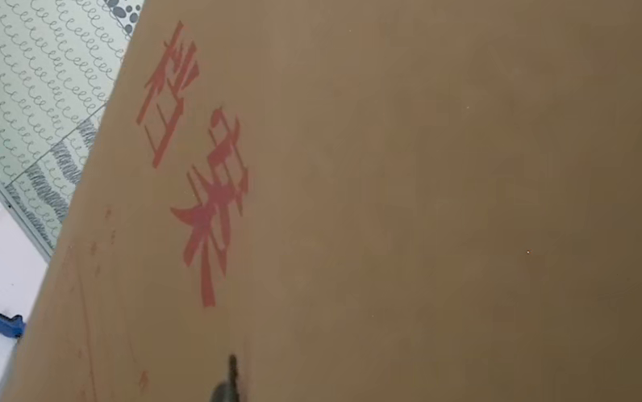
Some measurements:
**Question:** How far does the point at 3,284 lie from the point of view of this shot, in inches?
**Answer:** 25.3 inches.

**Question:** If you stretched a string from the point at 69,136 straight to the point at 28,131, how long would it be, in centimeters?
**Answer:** Somewhere around 6.5 centimeters.

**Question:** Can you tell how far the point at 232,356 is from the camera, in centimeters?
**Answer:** Depth: 9.1 centimeters.

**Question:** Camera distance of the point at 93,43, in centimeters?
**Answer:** Looks like 71.8 centimeters.

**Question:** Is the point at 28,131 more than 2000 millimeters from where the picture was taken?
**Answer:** Nope

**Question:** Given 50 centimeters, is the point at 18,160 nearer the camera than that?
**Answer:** Nope

